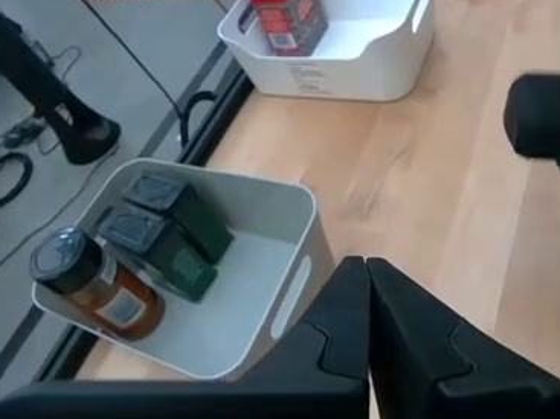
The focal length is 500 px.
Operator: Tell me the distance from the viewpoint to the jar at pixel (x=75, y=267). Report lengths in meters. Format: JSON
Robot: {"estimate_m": 0.326}
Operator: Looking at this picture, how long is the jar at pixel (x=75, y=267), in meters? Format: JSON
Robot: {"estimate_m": 0.109}
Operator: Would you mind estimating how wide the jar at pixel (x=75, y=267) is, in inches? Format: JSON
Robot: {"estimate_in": 1.7}
